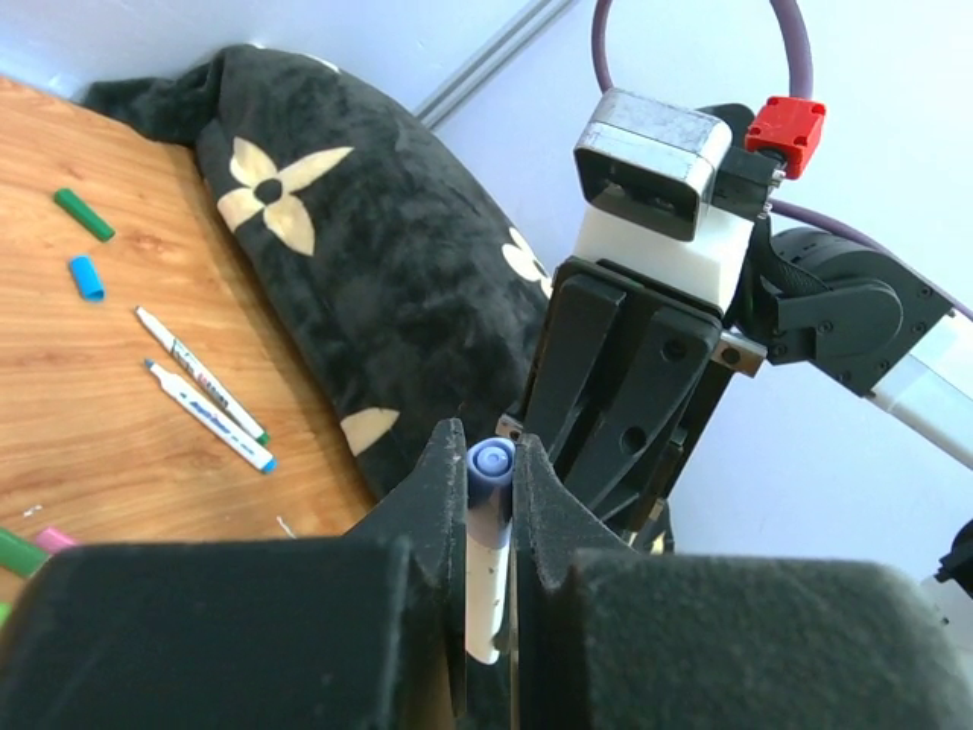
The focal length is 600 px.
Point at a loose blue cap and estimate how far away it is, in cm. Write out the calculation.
Pixel: (88, 277)
Edge pixels: (76, 255), (97, 301)
Span in the image = sqrt((97 - 76)**2 + (301 - 255)**2) = 51 px
Actual span ~ 3.5 cm
Depth = focal length * actual span / span in the image = 600 * 3.5 / 51 = 41.2 cm
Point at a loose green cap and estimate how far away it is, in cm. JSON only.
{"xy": [84, 215], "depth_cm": 42.1}
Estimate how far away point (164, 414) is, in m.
0.384
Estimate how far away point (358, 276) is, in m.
0.508
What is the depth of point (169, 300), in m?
0.453
